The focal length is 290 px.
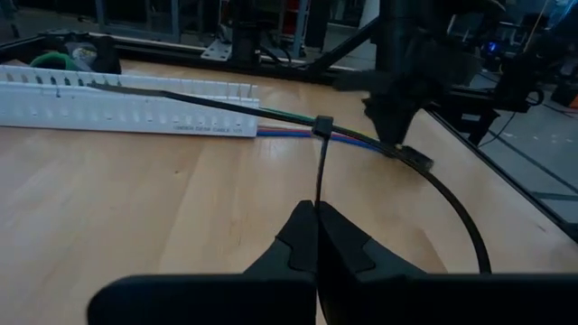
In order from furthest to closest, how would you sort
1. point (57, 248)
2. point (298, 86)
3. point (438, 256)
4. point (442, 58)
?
point (298, 86)
point (442, 58)
point (438, 256)
point (57, 248)

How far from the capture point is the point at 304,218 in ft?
0.290

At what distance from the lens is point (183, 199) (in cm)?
25.0

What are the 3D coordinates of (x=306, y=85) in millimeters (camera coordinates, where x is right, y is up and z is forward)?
(32, 160, 585)

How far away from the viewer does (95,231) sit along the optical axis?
207 millimetres

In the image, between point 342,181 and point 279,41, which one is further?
point 279,41

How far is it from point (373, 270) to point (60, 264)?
0.206 m

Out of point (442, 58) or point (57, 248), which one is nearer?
point (57, 248)

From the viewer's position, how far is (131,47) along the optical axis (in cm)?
56.2

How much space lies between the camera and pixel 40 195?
0.746 feet

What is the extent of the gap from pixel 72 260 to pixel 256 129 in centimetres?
21.9

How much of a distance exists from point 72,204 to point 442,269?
0.292 meters

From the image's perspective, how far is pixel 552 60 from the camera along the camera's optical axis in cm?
58.9

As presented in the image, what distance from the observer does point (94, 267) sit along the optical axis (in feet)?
0.600

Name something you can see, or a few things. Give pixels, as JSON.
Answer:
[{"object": "ziptie", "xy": [321, 167]}]

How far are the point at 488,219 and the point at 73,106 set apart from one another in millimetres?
444

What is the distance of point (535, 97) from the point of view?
0.630 meters

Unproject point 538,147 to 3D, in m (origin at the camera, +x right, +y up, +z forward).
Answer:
(2.252, 0.159, 2.626)
